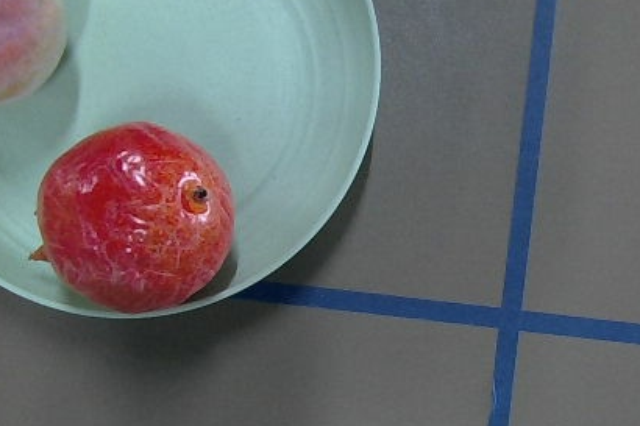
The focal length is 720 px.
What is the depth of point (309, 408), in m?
0.35
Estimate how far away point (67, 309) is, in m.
0.32
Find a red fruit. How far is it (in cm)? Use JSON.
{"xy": [135, 217], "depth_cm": 28.1}
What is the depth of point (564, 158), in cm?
36.0
